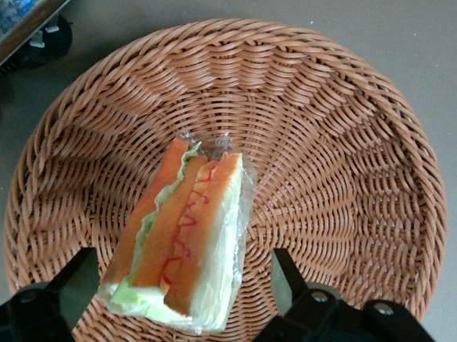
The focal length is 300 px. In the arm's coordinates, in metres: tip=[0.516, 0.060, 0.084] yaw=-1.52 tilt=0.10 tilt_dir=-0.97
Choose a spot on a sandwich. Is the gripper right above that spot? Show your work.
Sandwich: at (184, 240)
Where the gripper would land: (187, 255)
Gap right in the picture ≈ -0.001 m
Gap up in the picture ≈ 0.019 m
Picture right, in the arm's axes = (cos(yaw), sin(yaw)) = (cos(-1.52), sin(-1.52)) = (0.051, -0.999)
Picture up, in the arm's axes = (-sin(yaw), cos(yaw)) = (0.999, 0.051)
Move = gap right × picture right + gap up × picture up = -0.001 × (0.051, -0.999) + 0.019 × (0.999, 0.051) = (0.019, 0.002) m
Target = tip + move = (0.516, 0.060) + (0.019, 0.002) = (0.535, 0.062) m
Distance to move = √(0.019² + 0.002²) = 0.019 m
Lined up (within 0.02 m)? 0.019 < 0.02, so yes
